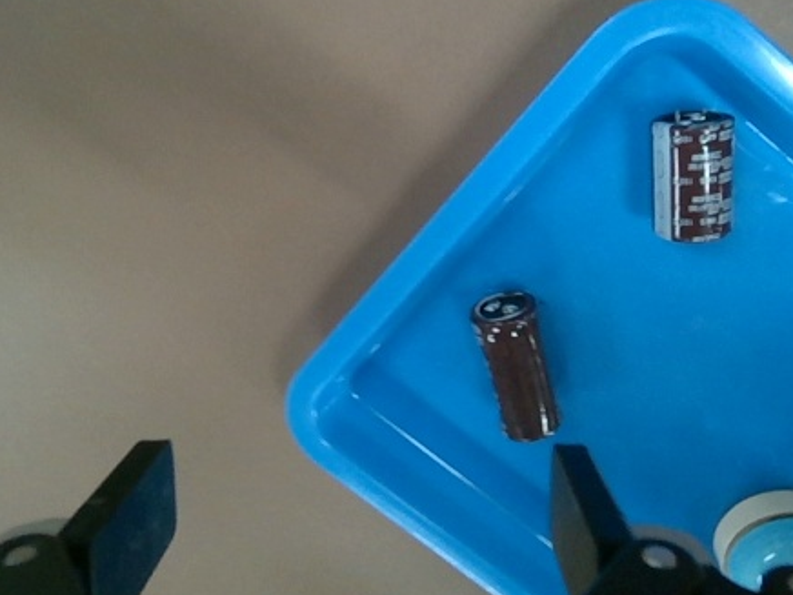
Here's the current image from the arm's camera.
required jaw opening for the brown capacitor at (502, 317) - 2.3 cm
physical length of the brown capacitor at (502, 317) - 6.7 cm
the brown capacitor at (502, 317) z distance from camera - 30.0 cm
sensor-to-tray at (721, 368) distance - 31.5 cm
